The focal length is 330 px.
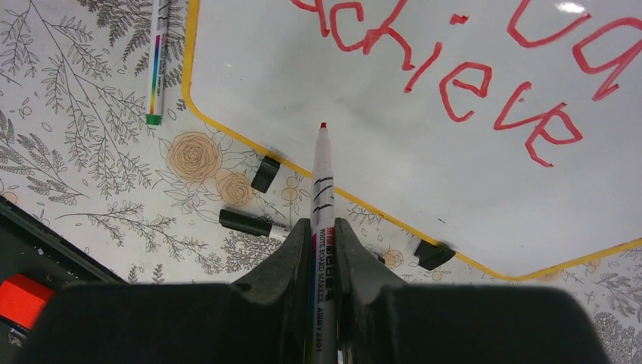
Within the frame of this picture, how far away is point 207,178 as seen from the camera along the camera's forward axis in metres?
0.259

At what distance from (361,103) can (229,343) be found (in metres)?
0.165

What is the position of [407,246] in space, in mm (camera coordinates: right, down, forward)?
(73, 53, 286)

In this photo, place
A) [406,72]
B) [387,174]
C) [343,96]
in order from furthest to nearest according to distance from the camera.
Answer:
[387,174] → [343,96] → [406,72]

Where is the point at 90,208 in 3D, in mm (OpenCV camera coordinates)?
(-181, 18, 251)

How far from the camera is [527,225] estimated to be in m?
0.220

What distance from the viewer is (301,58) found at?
175 mm

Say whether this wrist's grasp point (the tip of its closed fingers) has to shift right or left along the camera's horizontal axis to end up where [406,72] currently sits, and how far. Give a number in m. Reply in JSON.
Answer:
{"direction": "right", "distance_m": 0.042}

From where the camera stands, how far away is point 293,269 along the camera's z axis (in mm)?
88

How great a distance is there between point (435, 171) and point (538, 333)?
0.186 m

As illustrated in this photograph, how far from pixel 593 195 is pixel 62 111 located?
0.358m

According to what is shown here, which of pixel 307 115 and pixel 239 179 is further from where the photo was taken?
pixel 239 179

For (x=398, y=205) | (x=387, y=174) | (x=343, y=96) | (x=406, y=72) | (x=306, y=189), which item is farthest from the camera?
(x=306, y=189)

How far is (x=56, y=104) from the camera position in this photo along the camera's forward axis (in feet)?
0.783

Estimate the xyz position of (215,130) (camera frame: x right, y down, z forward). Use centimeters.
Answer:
(-8.5, -4.3, 25.5)

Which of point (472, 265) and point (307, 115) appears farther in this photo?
point (472, 265)

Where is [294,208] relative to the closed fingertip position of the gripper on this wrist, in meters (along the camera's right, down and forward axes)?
(-0.024, 0.000, 0.121)

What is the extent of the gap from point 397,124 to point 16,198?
284 mm

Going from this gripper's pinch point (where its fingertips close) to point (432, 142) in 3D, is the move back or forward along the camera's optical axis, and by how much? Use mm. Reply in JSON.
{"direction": "forward", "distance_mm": 42}

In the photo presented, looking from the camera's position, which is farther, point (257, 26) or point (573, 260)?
point (573, 260)

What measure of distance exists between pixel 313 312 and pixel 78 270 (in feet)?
0.808

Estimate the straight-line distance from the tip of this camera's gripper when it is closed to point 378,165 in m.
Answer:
0.085

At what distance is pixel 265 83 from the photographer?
0.638 feet

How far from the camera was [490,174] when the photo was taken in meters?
0.197

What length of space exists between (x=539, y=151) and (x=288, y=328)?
0.174 m

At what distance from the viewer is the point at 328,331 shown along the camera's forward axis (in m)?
0.098

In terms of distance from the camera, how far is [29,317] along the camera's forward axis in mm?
245
